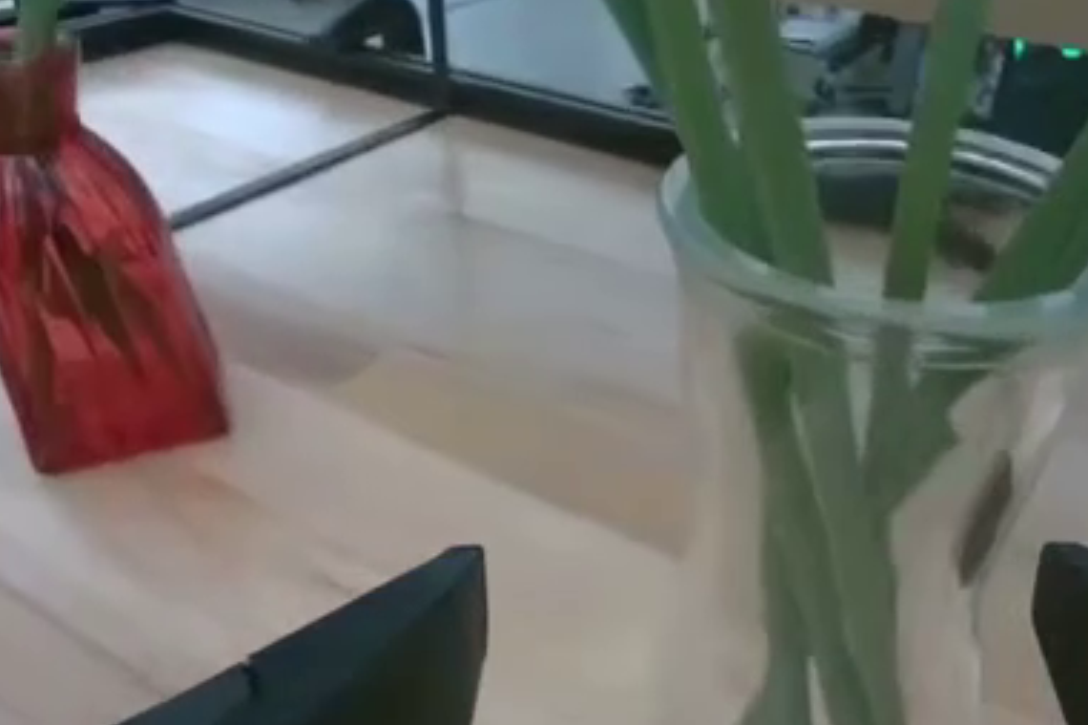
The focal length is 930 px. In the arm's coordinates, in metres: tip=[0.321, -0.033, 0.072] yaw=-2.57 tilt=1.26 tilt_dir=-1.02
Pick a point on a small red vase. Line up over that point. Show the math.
Small red vase: at (90, 316)
Going straight down, the gripper lands at: (766, 578)
Offset right in the picture: about -0.163 m
Offset up in the picture: about 0.136 m
Picture right, in the arm's axes = (cos(yaw), sin(yaw)) = (cos(-2.57), sin(-2.57)) = (-0.841, -0.541)
Picture up, in the arm's axes = (-sin(yaw), cos(yaw)) = (0.541, -0.841)
Move = offset right * picture right + offset up * picture up = -0.163 * (-0.841, -0.541) + 0.136 * (0.541, -0.841) = (0.211, -0.026) m
New position = tip + move = (0.321, -0.033) + (0.211, -0.026) = (0.532, -0.059) m
Length of the move = sqrt(0.211^2 + (-0.026)^2) = 0.213 m
Lined up before the move (within 0.02 m)? 0.213 >= 0.02, so no
